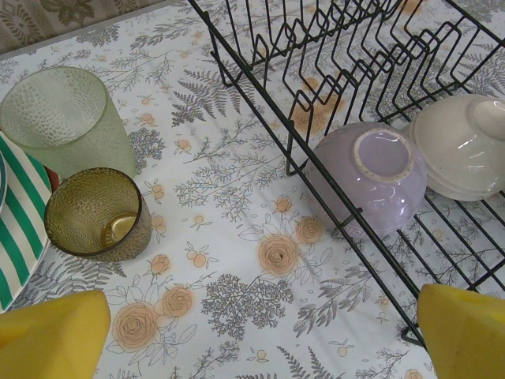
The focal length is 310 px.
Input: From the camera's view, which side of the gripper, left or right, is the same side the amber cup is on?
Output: Left
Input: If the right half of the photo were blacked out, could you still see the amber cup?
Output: Yes
